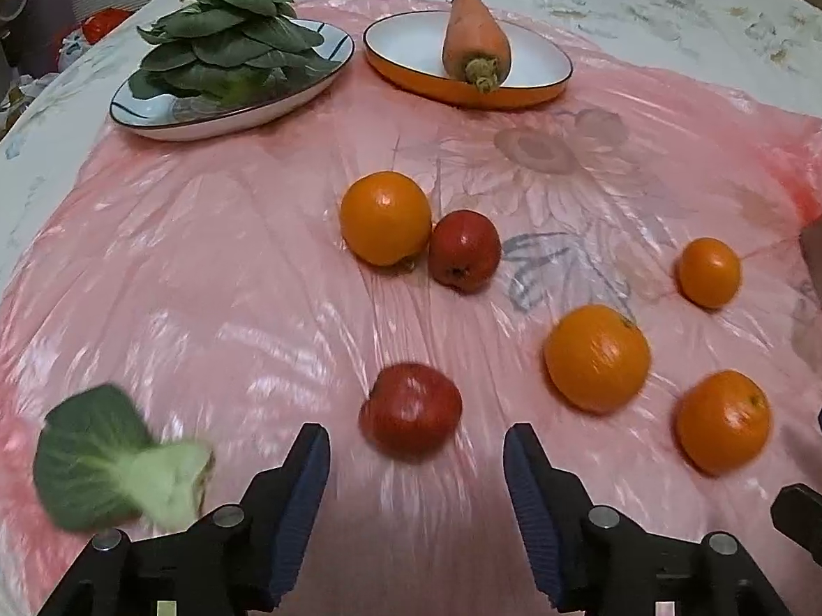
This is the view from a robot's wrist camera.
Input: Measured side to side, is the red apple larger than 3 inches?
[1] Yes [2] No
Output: 2
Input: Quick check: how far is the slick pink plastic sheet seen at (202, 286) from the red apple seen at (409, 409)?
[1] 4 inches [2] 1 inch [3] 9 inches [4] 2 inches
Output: 1
